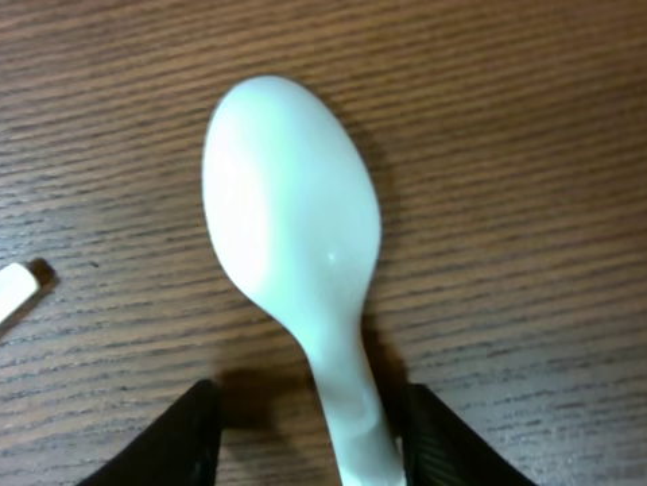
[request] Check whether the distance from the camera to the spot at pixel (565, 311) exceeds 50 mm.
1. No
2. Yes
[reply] 2. Yes
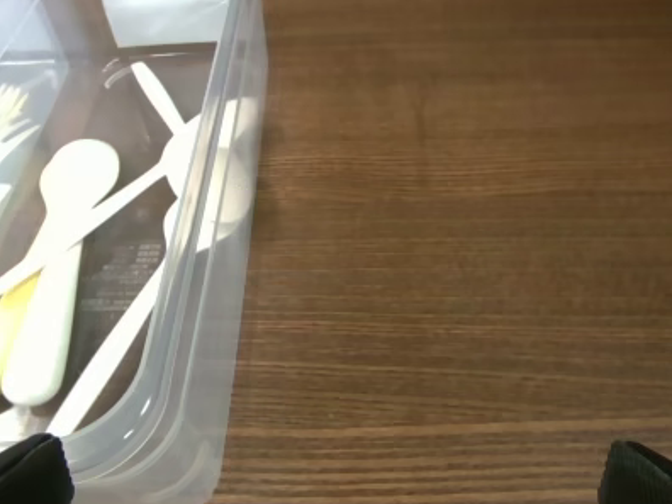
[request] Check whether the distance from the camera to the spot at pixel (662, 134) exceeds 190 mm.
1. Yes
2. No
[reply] 1. Yes
